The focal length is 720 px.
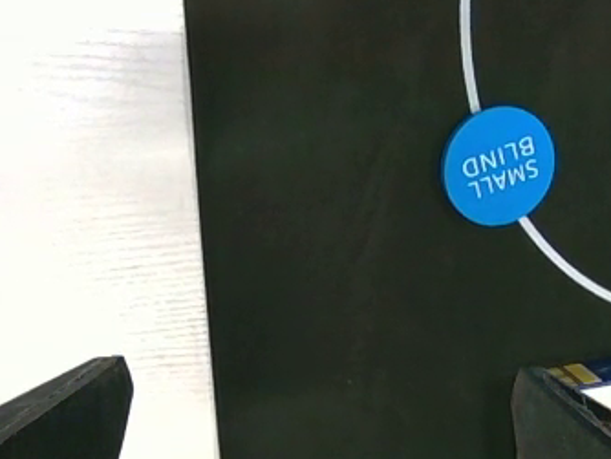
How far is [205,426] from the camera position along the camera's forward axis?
12.24 inches

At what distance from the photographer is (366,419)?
1.065 ft

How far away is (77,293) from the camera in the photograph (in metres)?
0.287

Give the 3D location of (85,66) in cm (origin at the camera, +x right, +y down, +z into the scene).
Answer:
(-7.9, -5.8, 27.0)

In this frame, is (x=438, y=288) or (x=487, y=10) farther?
(x=438, y=288)

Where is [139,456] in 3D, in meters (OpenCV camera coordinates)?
(-0.072, 0.099, 0.308)

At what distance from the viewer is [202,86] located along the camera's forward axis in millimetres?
279

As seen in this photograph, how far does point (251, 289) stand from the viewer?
30.0 centimetres

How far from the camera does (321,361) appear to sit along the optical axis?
314 mm

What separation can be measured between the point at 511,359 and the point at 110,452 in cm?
23.5

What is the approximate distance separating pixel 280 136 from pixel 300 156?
0.44 inches

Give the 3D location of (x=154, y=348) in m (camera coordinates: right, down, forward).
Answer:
(-0.062, 0.050, 0.298)

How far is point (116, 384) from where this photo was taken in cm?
14.5

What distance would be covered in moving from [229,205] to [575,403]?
198mm

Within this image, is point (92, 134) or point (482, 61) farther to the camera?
point (482, 61)

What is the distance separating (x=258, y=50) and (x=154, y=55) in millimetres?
38

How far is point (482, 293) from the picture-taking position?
32.0 centimetres

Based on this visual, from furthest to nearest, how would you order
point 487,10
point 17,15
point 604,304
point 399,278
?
point 604,304 → point 399,278 → point 487,10 → point 17,15

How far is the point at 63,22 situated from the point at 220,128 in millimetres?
66

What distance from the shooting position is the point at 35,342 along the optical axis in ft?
0.947

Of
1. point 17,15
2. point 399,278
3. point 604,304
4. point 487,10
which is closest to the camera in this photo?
point 17,15

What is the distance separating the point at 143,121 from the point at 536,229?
6.82 inches

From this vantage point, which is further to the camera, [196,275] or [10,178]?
[196,275]
